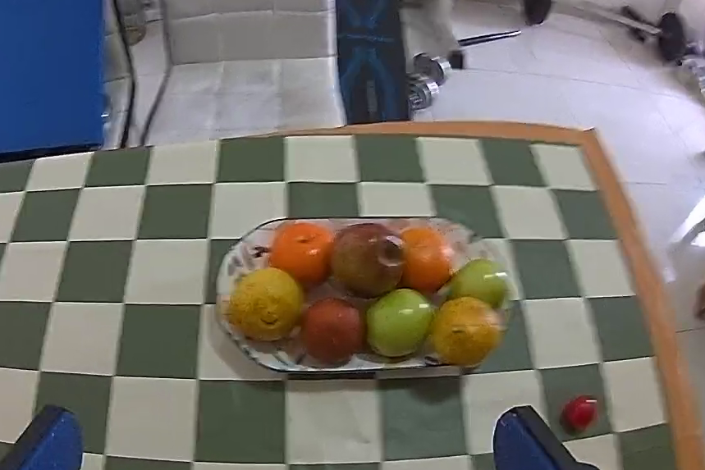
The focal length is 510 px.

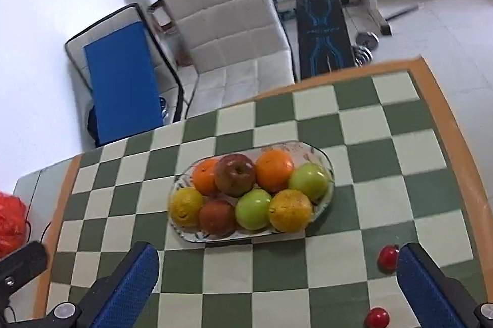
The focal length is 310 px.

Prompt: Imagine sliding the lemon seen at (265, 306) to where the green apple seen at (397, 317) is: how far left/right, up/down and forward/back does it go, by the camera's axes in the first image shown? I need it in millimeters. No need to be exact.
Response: 108 millimeters right, 10 millimeters down and 0 millimeters back

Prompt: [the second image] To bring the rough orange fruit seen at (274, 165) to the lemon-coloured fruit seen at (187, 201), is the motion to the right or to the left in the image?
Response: Left

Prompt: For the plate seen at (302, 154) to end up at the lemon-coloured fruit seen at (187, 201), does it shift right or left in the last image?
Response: Left

